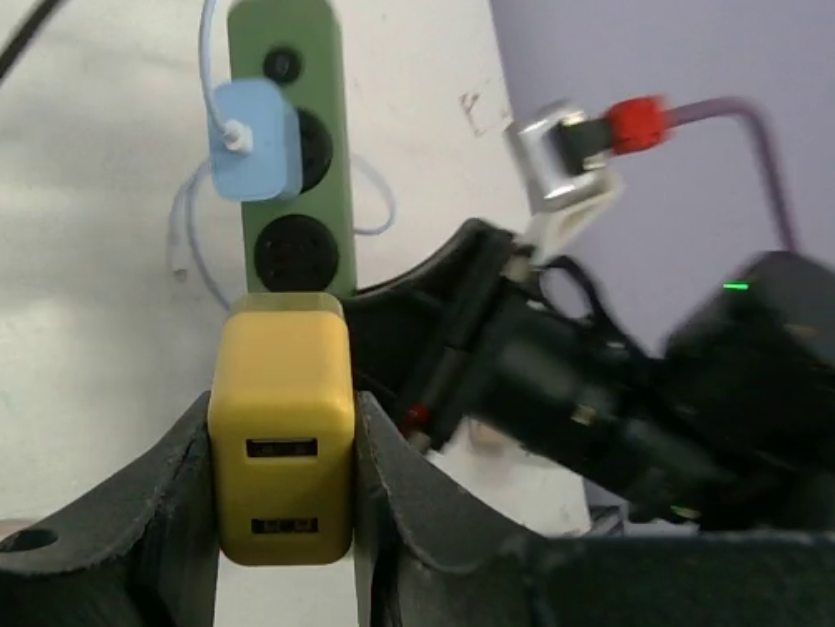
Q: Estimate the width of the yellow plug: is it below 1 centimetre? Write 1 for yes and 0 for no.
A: 0
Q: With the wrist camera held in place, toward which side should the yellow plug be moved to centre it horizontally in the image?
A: right
